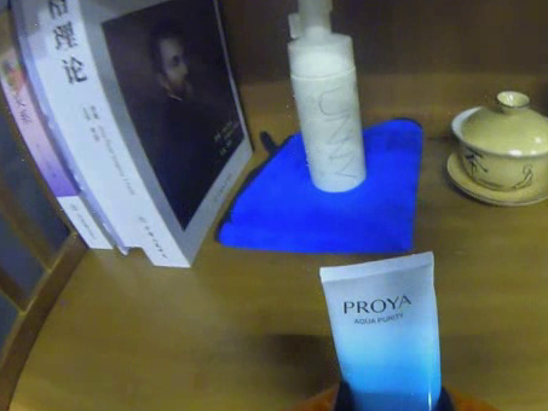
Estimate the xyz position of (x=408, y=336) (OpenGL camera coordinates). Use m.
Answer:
(0.042, -0.049, -0.117)

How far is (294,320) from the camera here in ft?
0.729

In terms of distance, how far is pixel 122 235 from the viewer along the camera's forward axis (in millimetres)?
297

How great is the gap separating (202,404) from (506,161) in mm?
253

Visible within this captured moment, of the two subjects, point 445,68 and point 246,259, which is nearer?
point 246,259

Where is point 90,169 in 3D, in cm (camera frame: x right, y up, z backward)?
(-12.5, 2.8, -24.4)

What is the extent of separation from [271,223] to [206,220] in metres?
0.061

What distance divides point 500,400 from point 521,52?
1.047 feet

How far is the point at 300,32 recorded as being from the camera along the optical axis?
229mm

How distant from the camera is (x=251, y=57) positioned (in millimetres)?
345

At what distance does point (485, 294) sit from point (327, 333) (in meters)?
0.097

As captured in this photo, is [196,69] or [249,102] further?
[249,102]

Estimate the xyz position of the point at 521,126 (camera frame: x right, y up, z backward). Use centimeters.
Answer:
(16.1, 6.5, -22.2)

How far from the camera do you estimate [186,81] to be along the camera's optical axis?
0.275 metres

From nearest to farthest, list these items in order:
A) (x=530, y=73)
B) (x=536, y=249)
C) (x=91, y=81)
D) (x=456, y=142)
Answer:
(x=91, y=81) < (x=536, y=249) < (x=530, y=73) < (x=456, y=142)

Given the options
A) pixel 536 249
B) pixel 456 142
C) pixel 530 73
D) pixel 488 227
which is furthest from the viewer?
pixel 456 142

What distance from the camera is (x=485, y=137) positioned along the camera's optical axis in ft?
0.767

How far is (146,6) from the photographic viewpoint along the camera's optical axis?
0.213 m

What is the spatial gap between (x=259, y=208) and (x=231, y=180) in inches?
3.07

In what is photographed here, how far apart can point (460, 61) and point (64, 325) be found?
16.15 inches

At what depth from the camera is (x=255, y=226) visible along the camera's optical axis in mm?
276

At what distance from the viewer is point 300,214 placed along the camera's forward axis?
26.9 centimetres

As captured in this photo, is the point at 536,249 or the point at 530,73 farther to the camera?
the point at 530,73
